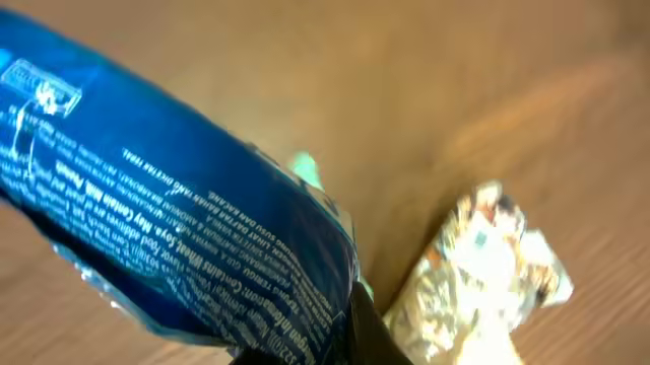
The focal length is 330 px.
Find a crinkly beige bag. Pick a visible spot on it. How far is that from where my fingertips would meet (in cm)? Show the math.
Where the fingertips would meet: at (321, 302), depth ≈ 9.5 cm
Crinkly beige bag: at (488, 265), depth ≈ 25.8 cm
Forward = object depth − fingertip depth = 25.8 − 9.5 = 16.3 cm
Right of the fingertips ≈ 13.1 cm
Down from the fingertips ≈ 3.1 cm
Distance = √(forward² + right² + down²) = √(16.3² + 13.1² + 3.1²) = 21.1 cm
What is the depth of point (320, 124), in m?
0.312
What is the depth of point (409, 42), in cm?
32.9
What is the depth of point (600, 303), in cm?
32.9
